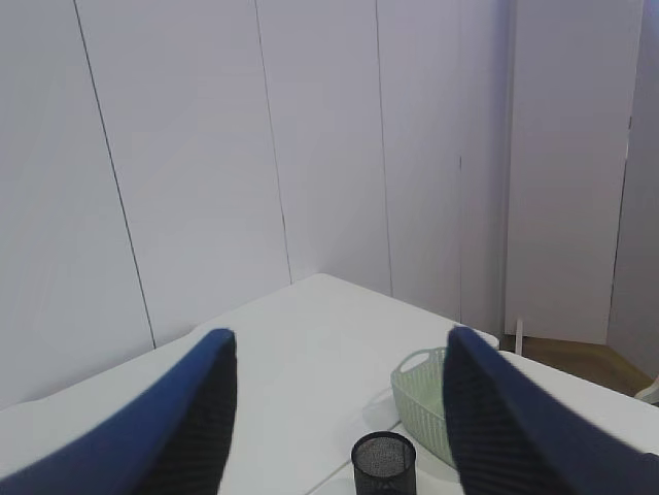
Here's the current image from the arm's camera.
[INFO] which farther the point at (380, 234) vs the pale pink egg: not in the image
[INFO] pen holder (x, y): (383, 467)
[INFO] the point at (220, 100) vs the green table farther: green table not found
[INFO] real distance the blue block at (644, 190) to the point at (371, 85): no blue block visible
